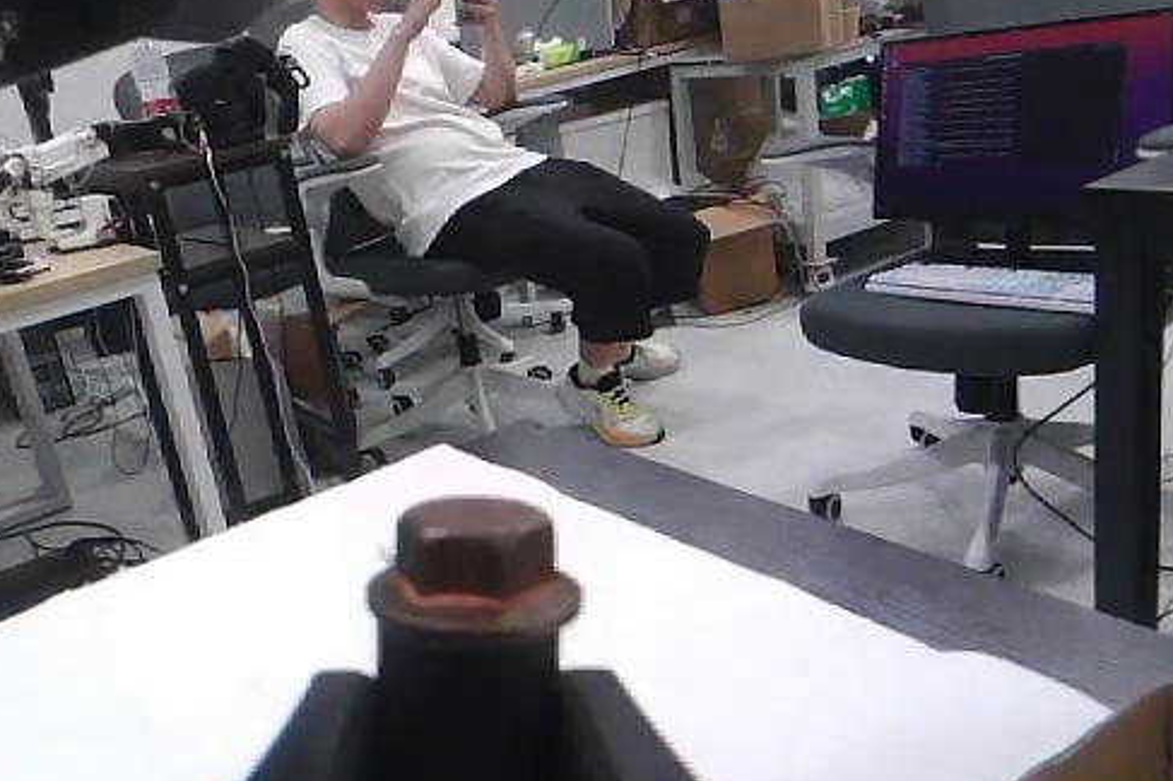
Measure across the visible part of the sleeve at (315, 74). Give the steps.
Actual size ≈ 15.7 cm
Opposite edges: (304, 29), (324, 106)
Size in the image = √((324 - 304)² + (106 - 29)²) = 80 px
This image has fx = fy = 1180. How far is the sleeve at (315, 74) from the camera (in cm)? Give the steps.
Depth = focal length × actual size / size in the image = 1180 × 15.7 / 80 = 231.6 cm
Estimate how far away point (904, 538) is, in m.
2.05
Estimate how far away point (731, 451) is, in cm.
252.1
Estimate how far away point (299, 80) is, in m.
2.12
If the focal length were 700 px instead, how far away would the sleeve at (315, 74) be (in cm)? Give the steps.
Depth = focal length × actual size / size in the image = 700 × 15.7 / 80 = 137.4 cm
